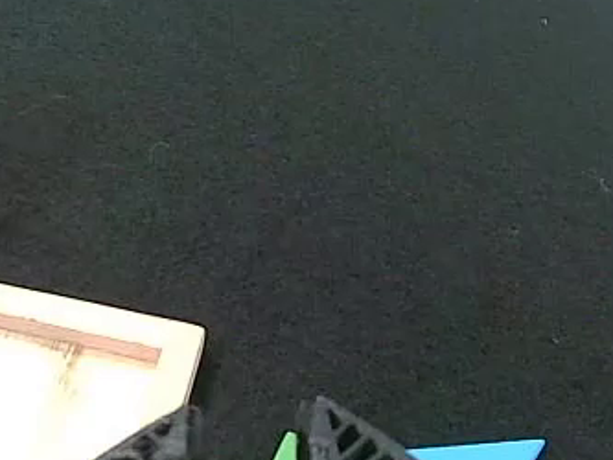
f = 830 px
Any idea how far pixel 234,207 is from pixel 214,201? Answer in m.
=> 0.007 m
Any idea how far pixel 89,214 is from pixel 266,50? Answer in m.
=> 0.116 m
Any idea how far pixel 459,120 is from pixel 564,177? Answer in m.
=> 0.045 m
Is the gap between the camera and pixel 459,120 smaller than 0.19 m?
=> no
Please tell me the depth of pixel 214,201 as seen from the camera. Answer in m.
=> 0.280 m
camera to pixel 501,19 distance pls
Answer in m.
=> 0.384 m
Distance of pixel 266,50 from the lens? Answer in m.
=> 0.345 m
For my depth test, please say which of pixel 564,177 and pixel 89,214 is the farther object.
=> pixel 564,177
